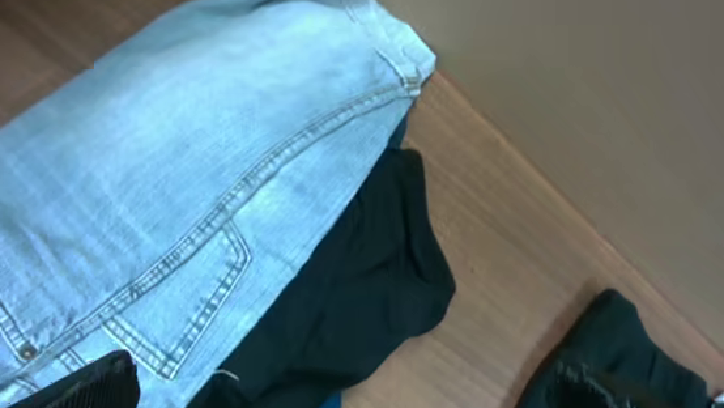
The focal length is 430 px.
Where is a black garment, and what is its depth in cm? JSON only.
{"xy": [608, 343], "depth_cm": 48.1}
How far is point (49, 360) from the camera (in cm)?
29.3
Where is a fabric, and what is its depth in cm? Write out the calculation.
Location: (131, 219)
Edges: (43, 101), (257, 321)
Size in pixels = √((257 - 43)² + (321 - 101)²) = 307 px
Physical size ≈ 24.0 cm
Distance from the camera = focal length · physical size / size in pixels = 430 · 24.0 / 307 = 33.6 cm
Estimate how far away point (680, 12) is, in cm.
29.4
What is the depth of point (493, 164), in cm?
49.2
